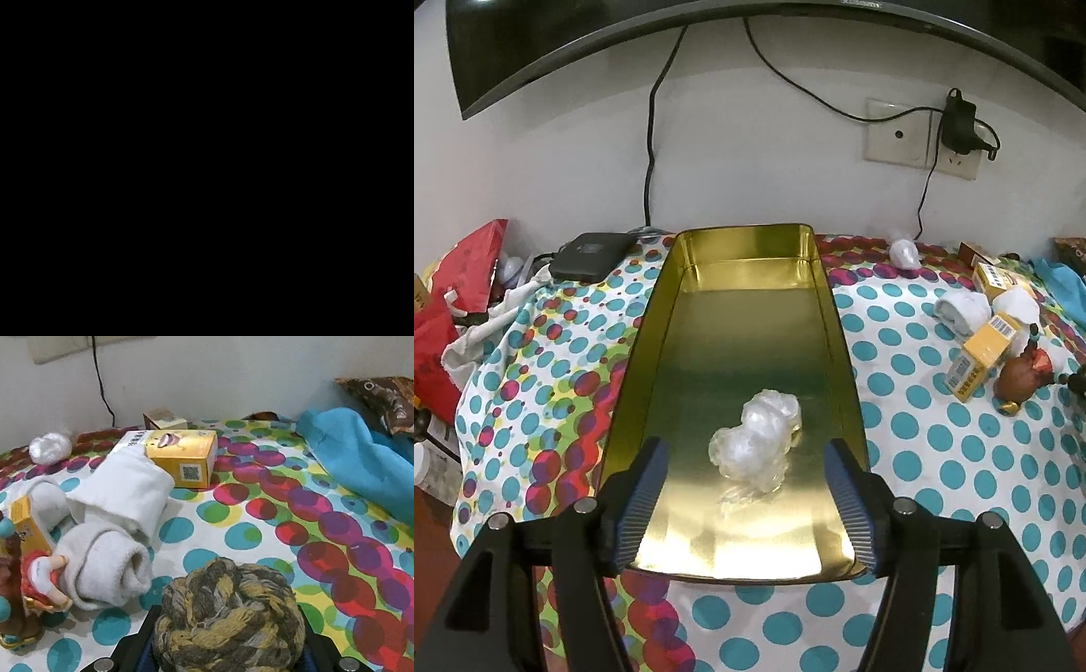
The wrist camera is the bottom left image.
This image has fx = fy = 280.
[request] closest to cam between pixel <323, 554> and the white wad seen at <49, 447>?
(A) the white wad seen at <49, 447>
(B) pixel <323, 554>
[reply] B
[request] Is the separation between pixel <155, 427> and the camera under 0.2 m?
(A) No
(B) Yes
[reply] A
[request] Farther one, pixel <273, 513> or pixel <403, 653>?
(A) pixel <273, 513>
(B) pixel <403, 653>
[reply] A
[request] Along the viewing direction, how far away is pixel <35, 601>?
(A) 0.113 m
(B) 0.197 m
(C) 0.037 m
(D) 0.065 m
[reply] A
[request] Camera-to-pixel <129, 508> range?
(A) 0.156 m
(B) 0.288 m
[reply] A
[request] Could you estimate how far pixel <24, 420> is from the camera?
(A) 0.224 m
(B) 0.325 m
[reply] B
